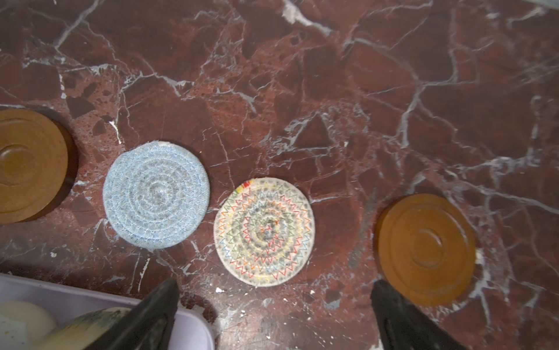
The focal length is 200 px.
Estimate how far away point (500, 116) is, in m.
0.245
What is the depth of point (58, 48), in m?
0.224
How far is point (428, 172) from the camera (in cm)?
23.2
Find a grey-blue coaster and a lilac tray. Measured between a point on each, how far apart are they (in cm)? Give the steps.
Grey-blue coaster: at (156, 188), depth ≈ 20.7 cm
Lilac tray: at (67, 302), depth ≈ 19.3 cm
Offset across the image ≈ 13.0 cm
Depth offset = 20.7 − 19.3 = 1.4 cm
Total distance = √(offset across the image² + depth offset²) = √(13.0² + 1.4²) = 13.1 cm
